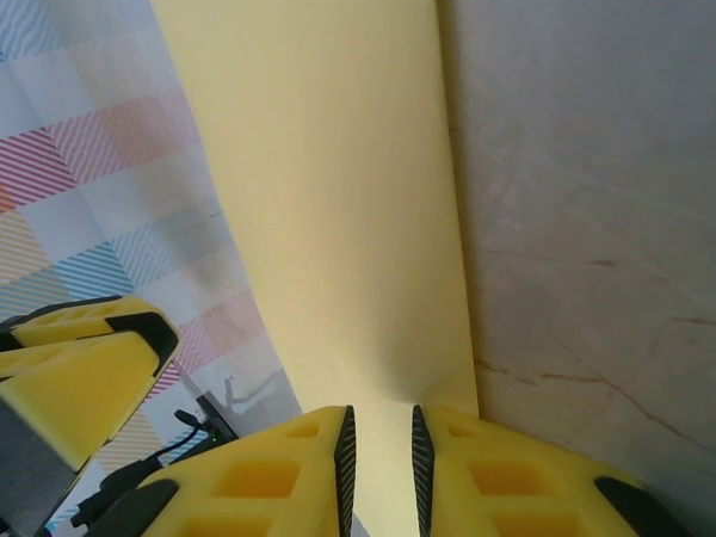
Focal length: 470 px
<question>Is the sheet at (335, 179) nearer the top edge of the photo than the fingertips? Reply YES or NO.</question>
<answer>YES.</answer>
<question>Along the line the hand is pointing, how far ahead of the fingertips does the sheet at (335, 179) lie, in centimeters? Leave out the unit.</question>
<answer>1.4</answer>
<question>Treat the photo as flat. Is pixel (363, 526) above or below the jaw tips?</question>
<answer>Below.</answer>
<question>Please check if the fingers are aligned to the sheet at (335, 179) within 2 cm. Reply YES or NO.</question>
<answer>NO.</answer>
